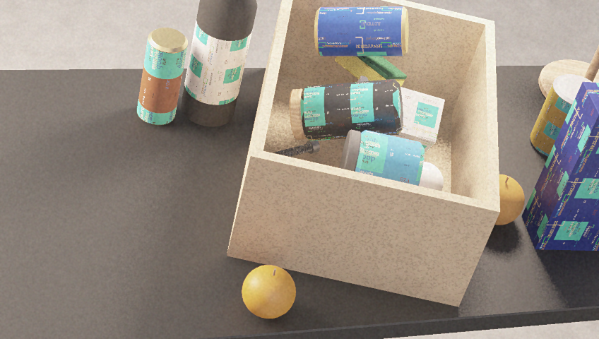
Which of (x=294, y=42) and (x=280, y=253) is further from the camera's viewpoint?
(x=294, y=42)

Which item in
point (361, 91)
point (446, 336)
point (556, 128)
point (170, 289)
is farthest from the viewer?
point (446, 336)

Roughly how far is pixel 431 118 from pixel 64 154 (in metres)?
0.498

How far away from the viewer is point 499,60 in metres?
3.267

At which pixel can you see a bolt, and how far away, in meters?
[301, 149], 1.699 meters

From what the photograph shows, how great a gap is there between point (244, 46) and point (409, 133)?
0.255 m

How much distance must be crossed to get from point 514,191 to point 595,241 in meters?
0.135

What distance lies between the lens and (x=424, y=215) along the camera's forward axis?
4.809 ft

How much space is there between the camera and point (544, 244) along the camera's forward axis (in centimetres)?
166.4

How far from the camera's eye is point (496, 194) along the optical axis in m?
1.472

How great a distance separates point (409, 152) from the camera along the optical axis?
1.540m

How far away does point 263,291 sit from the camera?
1.443 metres

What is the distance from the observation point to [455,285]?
1537mm

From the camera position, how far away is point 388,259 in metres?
1.519

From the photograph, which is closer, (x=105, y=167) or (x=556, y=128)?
(x=105, y=167)

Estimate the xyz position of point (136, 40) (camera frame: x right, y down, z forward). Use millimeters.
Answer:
(-397, -314, 3011)

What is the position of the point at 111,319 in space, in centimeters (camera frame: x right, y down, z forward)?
(-21.7, 17.4, 143.2)
